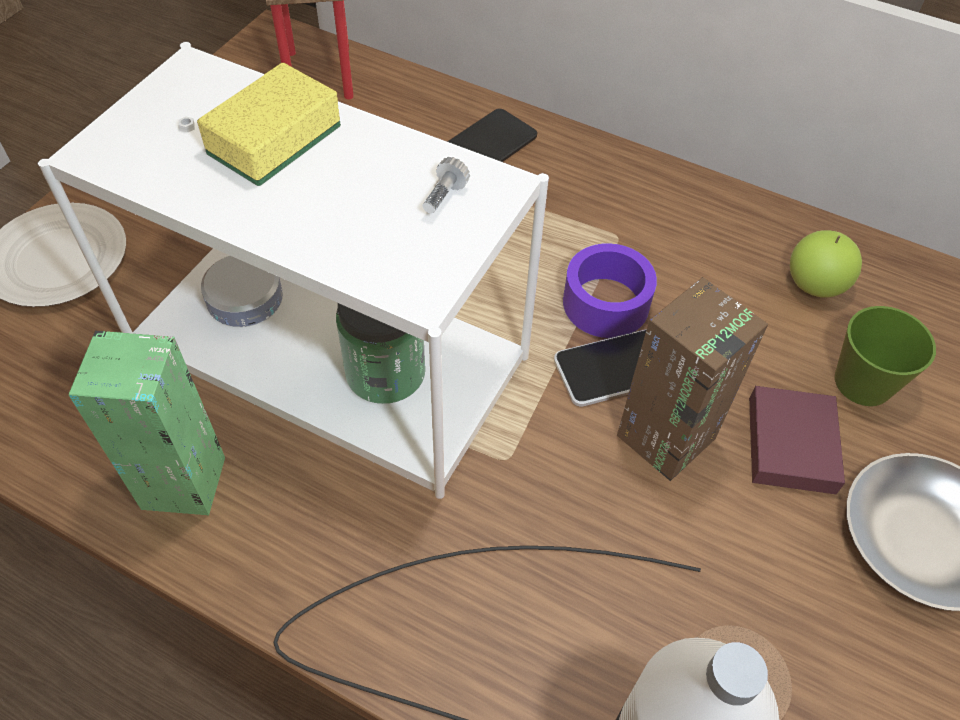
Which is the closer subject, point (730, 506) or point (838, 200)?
point (730, 506)

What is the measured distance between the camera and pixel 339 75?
1281 mm

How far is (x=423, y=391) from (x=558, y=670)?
1.028ft

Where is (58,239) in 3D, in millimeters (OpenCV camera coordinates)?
(-508, -145, 1079)

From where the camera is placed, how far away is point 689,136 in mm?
1330

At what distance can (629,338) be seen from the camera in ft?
3.297

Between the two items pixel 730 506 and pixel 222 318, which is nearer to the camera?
pixel 730 506

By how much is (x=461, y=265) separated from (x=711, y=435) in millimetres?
351

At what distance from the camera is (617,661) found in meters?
0.803

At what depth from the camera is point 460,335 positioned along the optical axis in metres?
0.991

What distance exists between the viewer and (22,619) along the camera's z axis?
1432mm

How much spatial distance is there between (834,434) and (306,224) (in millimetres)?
568

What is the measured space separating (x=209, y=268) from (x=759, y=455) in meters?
0.621

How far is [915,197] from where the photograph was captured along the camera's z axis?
4.009 ft

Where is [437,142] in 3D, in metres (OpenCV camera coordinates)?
(-0.038, -0.195, 0.805)

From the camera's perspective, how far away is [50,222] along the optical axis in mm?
1088

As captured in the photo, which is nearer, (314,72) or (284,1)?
(284,1)

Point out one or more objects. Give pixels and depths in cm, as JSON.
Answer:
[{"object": "box", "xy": [149, 420], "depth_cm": 73.5}]
